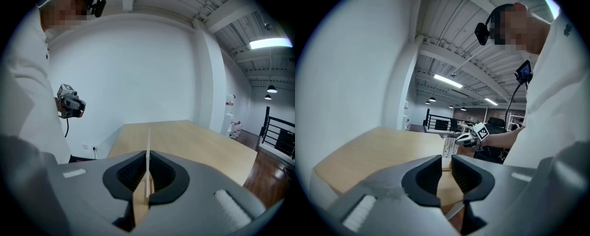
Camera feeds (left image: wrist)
Work out how far the point at (166, 70) is from the camera's viewpoint. In mm, please. Roughly is fine. Digits only.
872
Work out how far the point at (132, 81) is from the camera's viewpoint. In mm, please. Roughly is fine. Digits only.
846
Work out how far the point at (192, 85) is from the camera's viewpoint. In mm, please. Roughly is fine. Digits only.
981
Work out how far the point at (93, 124) is from the camera's viewpoint. In mm, please. Roughly is fine. Digits only.
880
Work out how far the point at (138, 71) is from the camera's viewpoint. In mm, please. Roughly is fine. Digits only.
826
